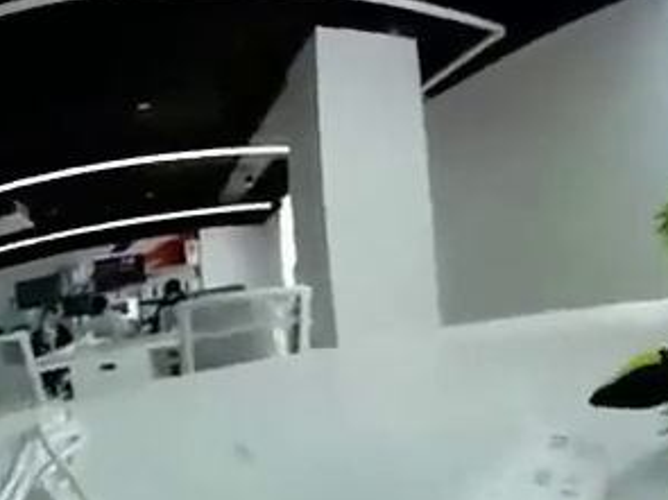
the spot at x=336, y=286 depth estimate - 347.6 centimeters.
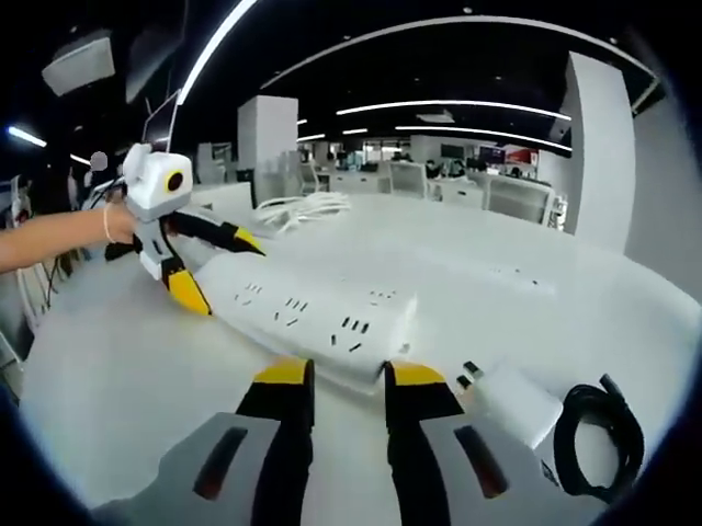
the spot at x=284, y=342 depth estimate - 14.2 centimeters.
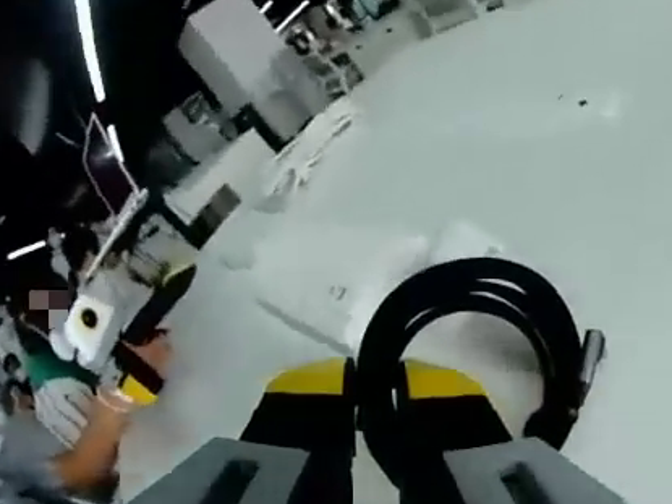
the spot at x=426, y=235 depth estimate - 26.3 centimeters.
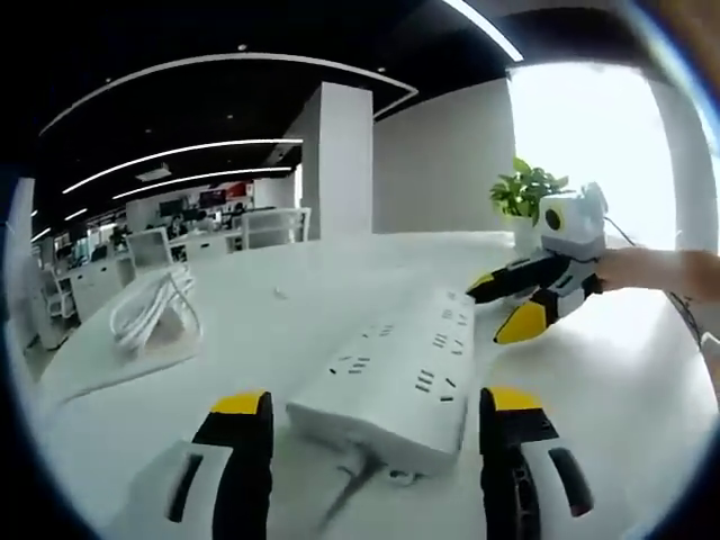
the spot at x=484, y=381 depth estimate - 15.2 centimeters.
